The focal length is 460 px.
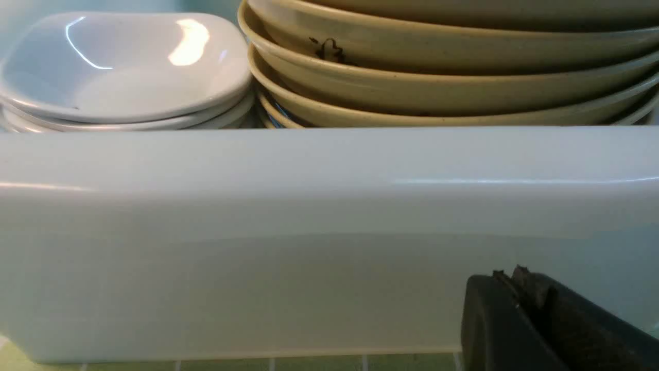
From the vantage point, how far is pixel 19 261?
16.1cm

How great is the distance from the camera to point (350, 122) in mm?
212

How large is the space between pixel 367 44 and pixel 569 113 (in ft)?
0.303

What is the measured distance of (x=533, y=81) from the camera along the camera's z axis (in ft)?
0.622

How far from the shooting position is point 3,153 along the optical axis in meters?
0.147

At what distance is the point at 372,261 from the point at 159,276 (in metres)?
0.078

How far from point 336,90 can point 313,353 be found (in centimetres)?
12.3

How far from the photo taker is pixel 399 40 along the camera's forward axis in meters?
0.186

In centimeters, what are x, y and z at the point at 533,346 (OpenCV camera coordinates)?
(3.7, 2.9, 8.6)

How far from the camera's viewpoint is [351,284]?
0.582ft

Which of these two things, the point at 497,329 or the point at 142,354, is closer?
the point at 497,329

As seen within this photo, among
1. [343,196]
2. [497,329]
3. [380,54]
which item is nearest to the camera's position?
[497,329]

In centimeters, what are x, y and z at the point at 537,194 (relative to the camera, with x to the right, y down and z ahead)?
(6.3, 0.1, 14.3)

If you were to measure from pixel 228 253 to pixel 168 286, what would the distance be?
33 mm

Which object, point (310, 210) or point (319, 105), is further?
point (319, 105)

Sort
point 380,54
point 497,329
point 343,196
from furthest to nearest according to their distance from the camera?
point 380,54 > point 343,196 > point 497,329

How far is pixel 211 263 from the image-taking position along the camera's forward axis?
16.4 cm

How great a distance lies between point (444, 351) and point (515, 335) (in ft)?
0.470

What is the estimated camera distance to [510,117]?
19.5 centimetres

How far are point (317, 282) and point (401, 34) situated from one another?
0.102 m

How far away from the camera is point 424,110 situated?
20.4 cm

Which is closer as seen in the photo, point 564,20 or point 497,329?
point 497,329

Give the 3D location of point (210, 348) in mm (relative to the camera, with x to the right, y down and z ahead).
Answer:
(-55, 72, 213)
